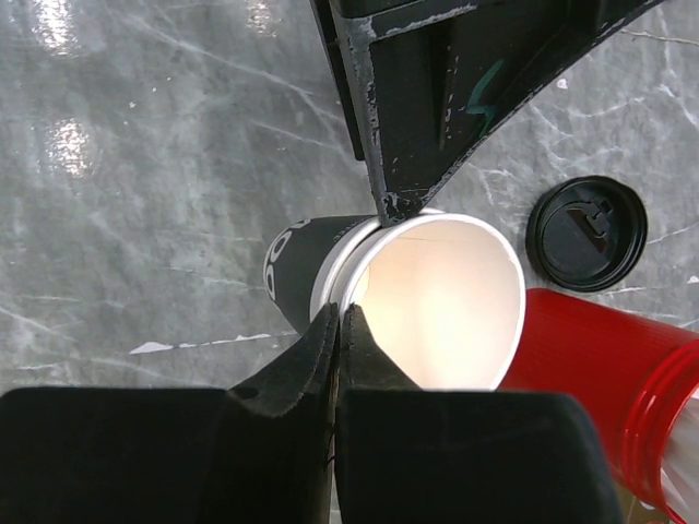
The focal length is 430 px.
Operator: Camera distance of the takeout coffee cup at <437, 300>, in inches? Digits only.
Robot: 8.0
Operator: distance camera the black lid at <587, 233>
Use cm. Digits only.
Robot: 34.7
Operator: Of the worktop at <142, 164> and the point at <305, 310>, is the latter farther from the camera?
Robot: no
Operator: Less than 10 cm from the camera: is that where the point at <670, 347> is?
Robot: no
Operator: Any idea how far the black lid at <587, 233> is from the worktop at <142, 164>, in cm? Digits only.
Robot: 33.0
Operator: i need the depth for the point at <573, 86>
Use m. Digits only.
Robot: 0.348
